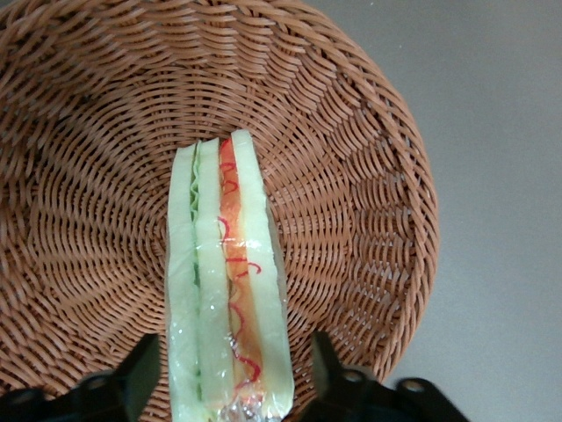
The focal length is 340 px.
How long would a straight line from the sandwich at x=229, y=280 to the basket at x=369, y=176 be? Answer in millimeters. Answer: about 115 millimetres
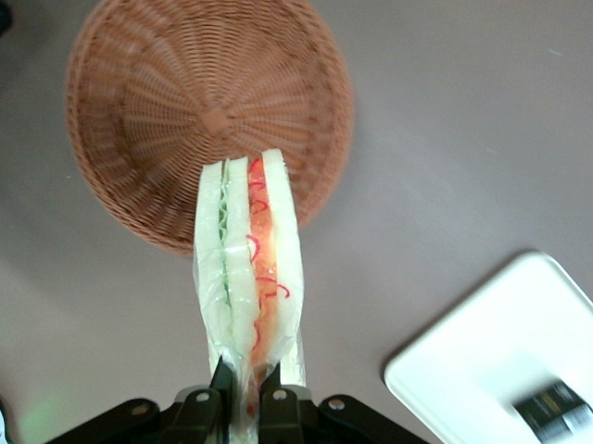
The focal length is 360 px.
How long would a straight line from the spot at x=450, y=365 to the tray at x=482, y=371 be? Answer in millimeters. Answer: about 44 millimetres
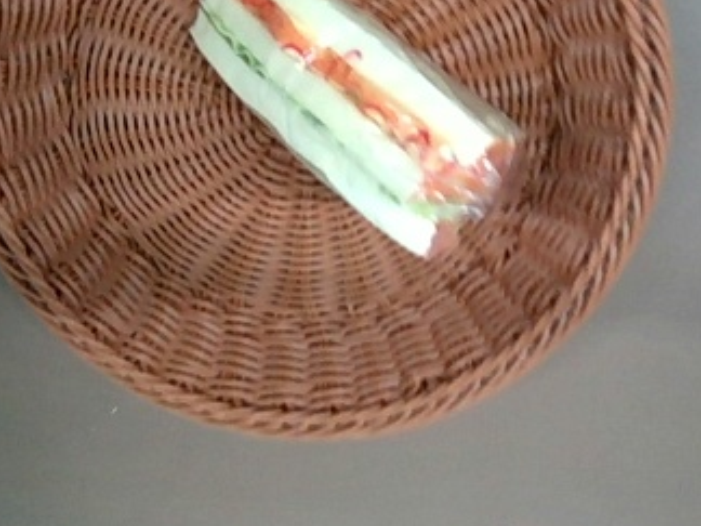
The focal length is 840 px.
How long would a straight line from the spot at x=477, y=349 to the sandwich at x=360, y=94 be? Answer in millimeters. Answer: about 152 millimetres
